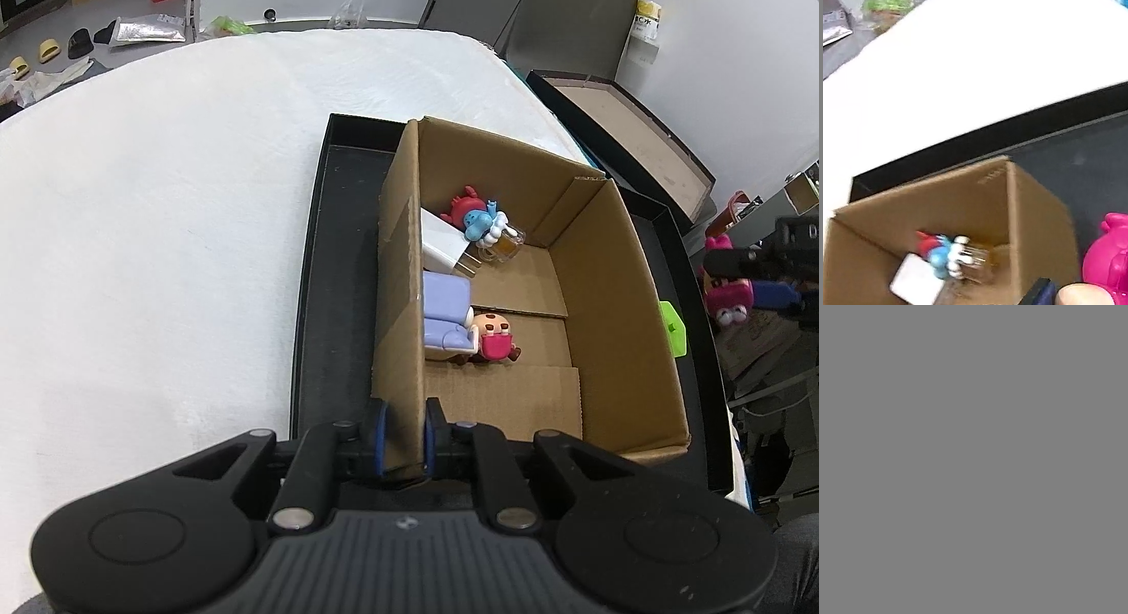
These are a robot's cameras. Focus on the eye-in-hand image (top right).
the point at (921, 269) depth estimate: 32.4 centimetres
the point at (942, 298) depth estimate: 31.0 centimetres
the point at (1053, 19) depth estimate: 43.9 centimetres
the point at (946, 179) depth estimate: 26.9 centimetres
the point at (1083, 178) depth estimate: 32.9 centimetres
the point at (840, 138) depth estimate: 51.3 centimetres
